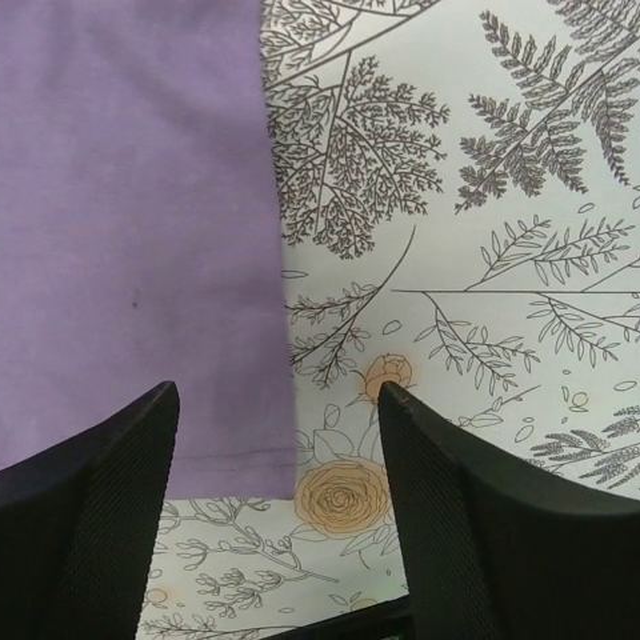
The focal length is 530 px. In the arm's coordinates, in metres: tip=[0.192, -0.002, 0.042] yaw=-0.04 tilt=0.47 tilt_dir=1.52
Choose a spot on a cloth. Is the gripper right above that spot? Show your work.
Cloth: pixel (70, 247)
Going straight down, the gripper lands at: (277, 343)
Error right in the image ~ -0.065 m
Error up in the image ~ 0.034 m
Image right, in the arm's axes = (cos(yaw), sin(yaw)) = (cos(-0.04), sin(-0.04)) = (0.999, -0.040)
Image up, in the arm's axes = (-sin(yaw), cos(yaw)) = (0.040, 0.999)
Move = error right * image right + error up * image up = -0.065 * (0.999, -0.040) + 0.034 * (0.040, 0.999) = (-0.064, 0.037) m
Goal = tip + move = (0.192, -0.002) + (-0.064, 0.037) = (0.128, 0.035) m
Length of the move = sqrt((-0.064)**2 + 0.037**2) = 0.074 m
Lined up (within 0.02 m)? 0.074 >= 0.02, so no
